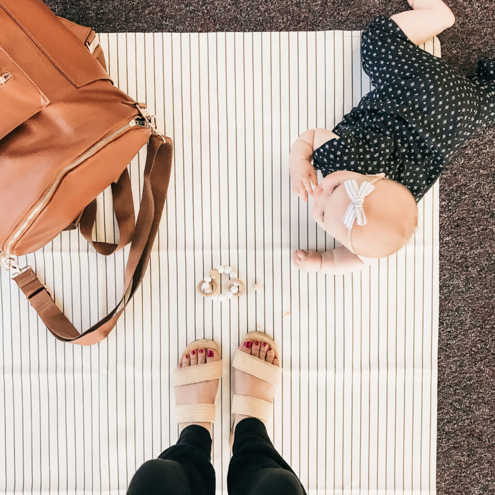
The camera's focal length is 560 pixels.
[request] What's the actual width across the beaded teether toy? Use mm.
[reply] approx. 93 millimeters
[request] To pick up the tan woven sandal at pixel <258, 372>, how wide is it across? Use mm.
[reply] approx. 96 millimeters
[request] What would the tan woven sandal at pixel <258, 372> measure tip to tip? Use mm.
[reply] approx. 236 millimeters
